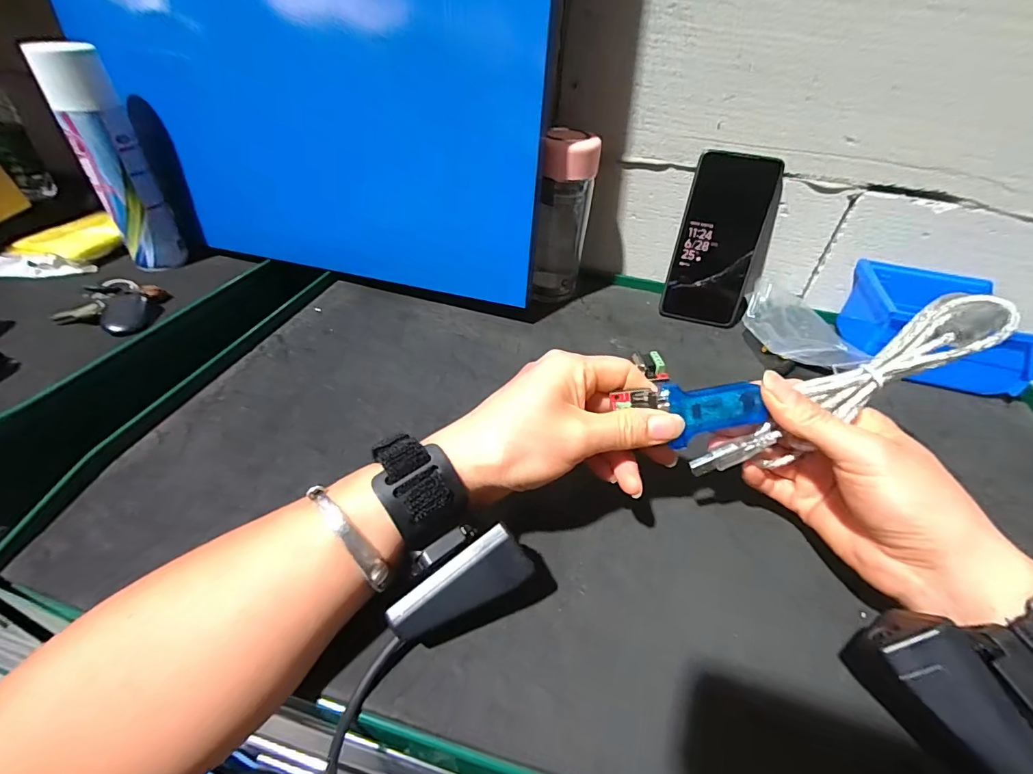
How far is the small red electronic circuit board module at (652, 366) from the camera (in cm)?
41.3
